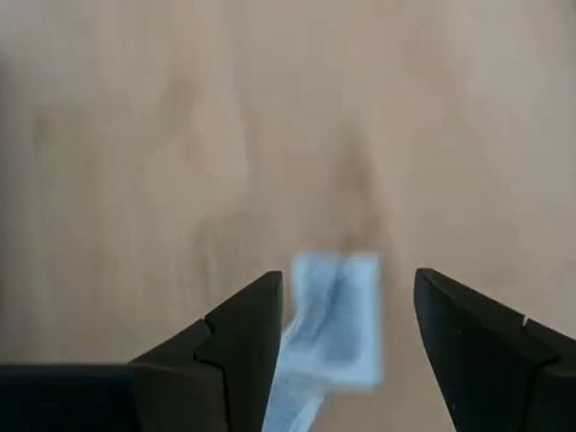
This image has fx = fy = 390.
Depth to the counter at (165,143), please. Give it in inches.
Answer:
approximately 6.9 in
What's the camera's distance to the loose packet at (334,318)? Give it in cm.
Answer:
approximately 15.2 cm
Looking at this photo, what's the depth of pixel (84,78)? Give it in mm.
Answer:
approximately 185 mm
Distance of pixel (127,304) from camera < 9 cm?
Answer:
no
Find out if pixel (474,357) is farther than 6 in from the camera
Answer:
no
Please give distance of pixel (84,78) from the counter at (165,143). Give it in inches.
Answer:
approximately 2.1 in
